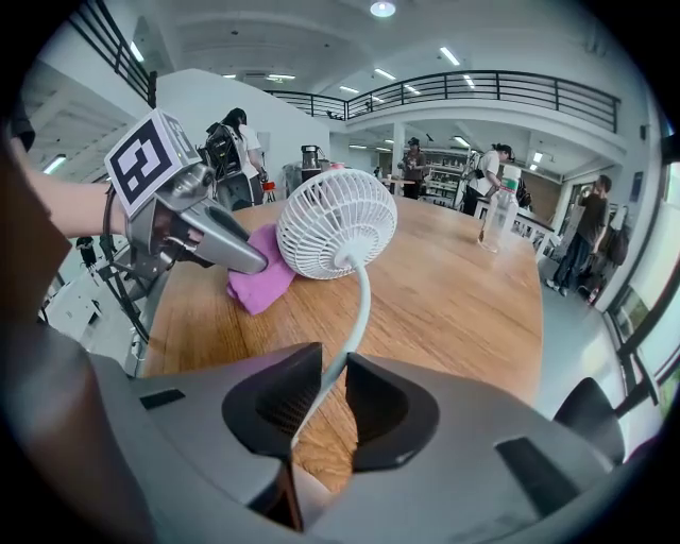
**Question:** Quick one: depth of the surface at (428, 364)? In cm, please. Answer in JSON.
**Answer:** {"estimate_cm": 12.4}

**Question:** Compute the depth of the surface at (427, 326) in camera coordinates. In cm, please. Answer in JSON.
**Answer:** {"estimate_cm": 15.8}

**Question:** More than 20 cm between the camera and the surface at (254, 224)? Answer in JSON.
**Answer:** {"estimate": true}

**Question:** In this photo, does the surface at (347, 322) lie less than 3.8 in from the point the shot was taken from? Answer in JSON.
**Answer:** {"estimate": false}

